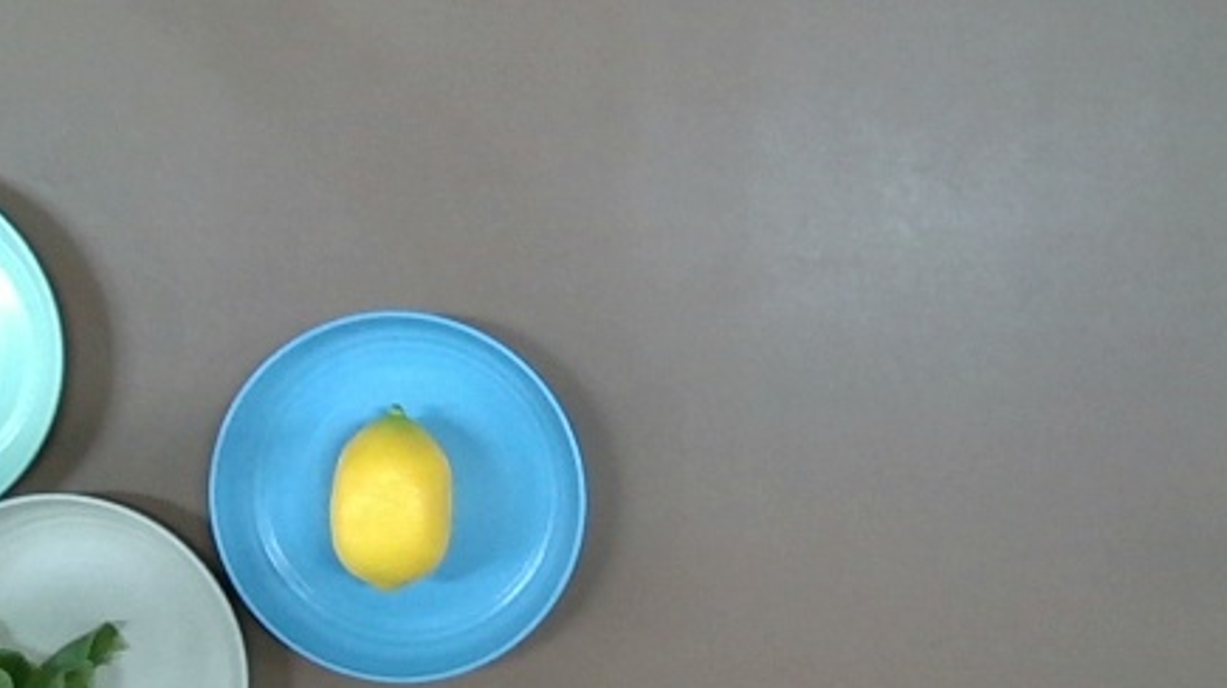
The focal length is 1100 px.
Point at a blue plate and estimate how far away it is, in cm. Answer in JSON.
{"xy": [503, 432], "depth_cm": 59.2}
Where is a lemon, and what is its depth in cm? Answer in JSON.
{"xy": [390, 486], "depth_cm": 54.1}
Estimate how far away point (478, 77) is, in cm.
58.2
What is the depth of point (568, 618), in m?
0.612
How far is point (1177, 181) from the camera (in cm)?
58.2
